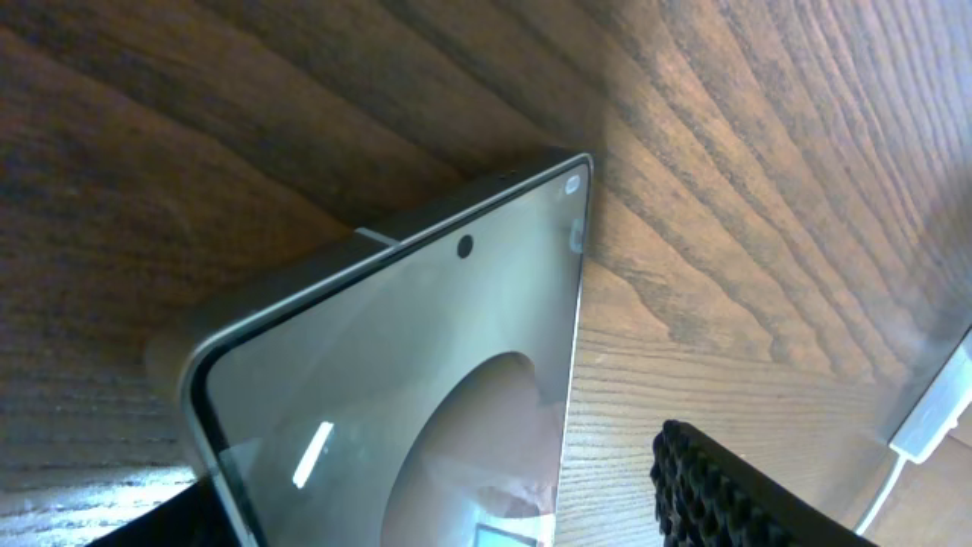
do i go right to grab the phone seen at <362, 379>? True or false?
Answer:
false
